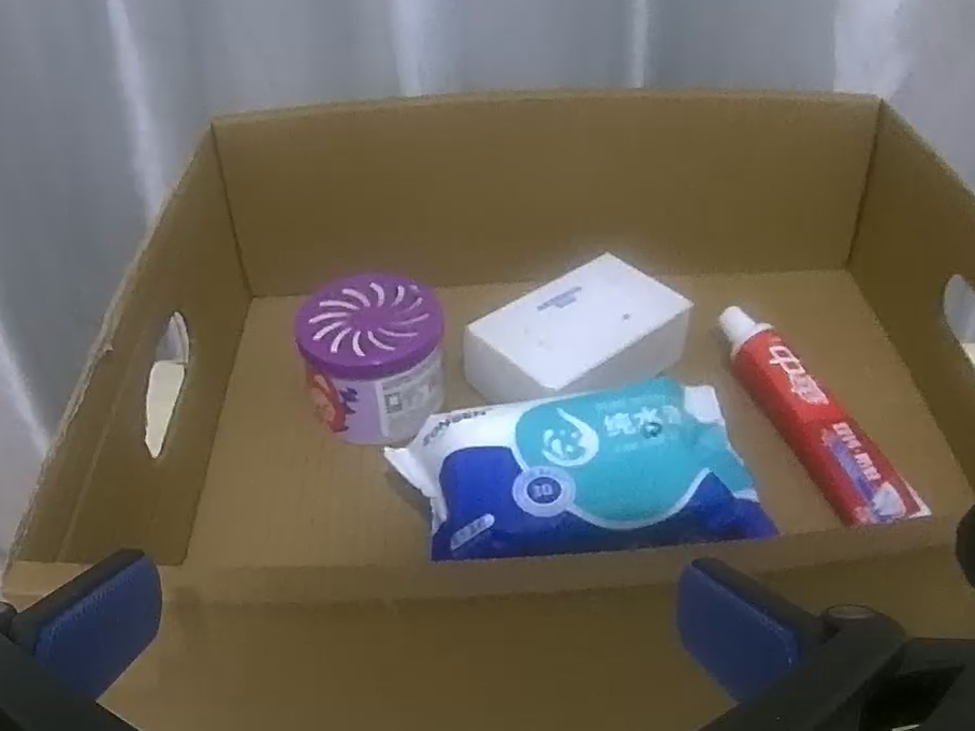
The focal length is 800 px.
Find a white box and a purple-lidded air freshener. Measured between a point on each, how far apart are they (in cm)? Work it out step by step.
White box: at (605, 327), depth ≈ 38.5 cm
Purple-lidded air freshener: at (365, 332), depth ≈ 37.4 cm
Difference in the image plane ≈ 11.6 cm
Depth difference = 38.5 - 37.4 = 1.1 cm
Straight-line distance = √(difference in the image plane² + depth difference²) = √(11.6² + 1.1²) = 11.7 cm
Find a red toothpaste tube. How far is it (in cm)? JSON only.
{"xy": [867, 492], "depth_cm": 30.4}
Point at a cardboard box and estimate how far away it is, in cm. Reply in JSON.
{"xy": [318, 638], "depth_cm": 21.3}
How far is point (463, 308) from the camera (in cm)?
45.2
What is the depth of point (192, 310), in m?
0.384
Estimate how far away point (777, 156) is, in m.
0.411
